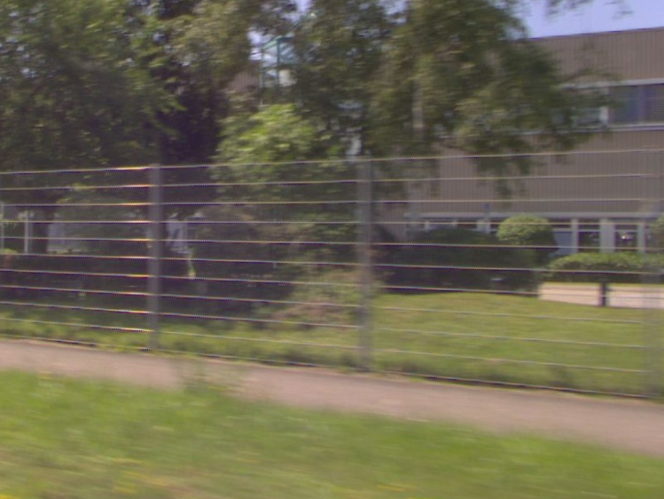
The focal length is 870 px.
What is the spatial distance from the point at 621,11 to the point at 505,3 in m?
1.89

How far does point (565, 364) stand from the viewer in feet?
28.8

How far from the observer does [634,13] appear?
43.4 feet

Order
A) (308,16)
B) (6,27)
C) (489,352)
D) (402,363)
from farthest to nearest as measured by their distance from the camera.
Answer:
(308,16)
(6,27)
(489,352)
(402,363)

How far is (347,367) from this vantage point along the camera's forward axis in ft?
29.4

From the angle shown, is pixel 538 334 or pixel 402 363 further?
pixel 538 334

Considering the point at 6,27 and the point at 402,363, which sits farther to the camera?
the point at 6,27

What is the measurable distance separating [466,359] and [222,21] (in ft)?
25.9

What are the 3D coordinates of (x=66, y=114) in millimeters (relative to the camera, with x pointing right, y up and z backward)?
(-4238, 2064, -13409)

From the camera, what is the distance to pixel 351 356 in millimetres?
9157

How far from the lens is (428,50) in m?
13.2

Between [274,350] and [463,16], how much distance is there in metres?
6.09

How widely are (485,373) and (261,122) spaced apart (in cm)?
735

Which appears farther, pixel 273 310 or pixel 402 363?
pixel 273 310

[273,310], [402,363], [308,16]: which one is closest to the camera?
[402,363]

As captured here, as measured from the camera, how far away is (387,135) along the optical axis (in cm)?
1289

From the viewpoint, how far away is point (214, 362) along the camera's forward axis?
9.25m

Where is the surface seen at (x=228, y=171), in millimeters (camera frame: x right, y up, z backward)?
(-1607, 1151, -13360)

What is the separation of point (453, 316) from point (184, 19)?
7.86 metres

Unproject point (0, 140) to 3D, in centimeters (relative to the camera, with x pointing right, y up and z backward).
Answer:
(-545, 172, -1363)

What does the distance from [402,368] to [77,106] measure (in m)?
7.34

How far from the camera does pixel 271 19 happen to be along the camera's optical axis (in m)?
14.2

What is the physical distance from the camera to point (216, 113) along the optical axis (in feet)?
63.7
